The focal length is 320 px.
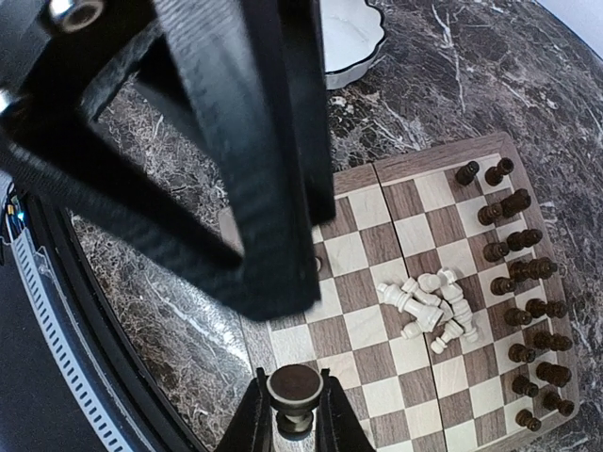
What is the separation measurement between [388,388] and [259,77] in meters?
0.257

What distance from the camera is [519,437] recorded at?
0.644 feet

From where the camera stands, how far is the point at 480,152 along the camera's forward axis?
255 mm

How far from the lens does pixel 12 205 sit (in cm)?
37.3

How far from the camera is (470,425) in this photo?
20.9 centimetres

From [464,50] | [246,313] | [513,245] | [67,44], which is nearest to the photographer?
[67,44]

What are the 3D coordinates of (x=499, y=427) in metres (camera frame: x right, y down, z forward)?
(0.180, 0.174, 0.203)

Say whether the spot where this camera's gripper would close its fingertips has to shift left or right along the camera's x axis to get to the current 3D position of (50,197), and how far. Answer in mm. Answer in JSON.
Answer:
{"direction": "left", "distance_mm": 43}

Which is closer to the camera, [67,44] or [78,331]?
[67,44]

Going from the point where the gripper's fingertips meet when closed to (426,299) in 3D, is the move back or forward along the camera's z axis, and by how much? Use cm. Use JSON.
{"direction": "forward", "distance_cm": 13.3}

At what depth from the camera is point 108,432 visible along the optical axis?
277 millimetres

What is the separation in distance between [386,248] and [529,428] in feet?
0.671

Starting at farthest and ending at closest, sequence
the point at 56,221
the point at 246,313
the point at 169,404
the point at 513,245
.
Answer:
the point at 56,221
the point at 169,404
the point at 513,245
the point at 246,313

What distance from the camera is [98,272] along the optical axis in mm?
321

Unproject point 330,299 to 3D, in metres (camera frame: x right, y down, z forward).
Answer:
(0.030, 0.058, 0.252)

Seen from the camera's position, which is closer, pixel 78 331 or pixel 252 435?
pixel 252 435

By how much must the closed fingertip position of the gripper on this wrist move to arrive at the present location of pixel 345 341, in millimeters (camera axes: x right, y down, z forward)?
(41, 39, 150)

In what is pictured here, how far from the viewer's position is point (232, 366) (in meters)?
0.278

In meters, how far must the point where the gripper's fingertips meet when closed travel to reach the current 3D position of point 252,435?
0.033

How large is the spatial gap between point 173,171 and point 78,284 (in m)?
0.180

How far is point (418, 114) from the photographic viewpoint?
29.7 cm

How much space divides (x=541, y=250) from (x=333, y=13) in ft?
1.104

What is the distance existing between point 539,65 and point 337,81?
268mm

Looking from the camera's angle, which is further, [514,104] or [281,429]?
[514,104]

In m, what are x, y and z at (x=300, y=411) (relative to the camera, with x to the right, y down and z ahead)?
(0.002, 0.049, 0.076)

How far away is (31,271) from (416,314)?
0.462m

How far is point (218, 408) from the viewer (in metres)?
0.271
